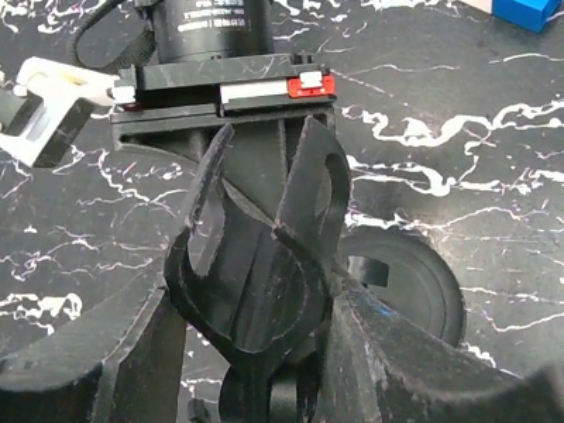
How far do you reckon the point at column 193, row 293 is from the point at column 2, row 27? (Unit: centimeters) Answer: 66.4 centimeters
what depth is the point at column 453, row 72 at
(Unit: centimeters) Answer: 44.1 centimeters
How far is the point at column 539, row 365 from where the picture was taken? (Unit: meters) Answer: 0.376 meters
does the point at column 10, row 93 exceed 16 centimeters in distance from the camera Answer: yep
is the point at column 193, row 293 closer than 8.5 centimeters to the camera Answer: nope
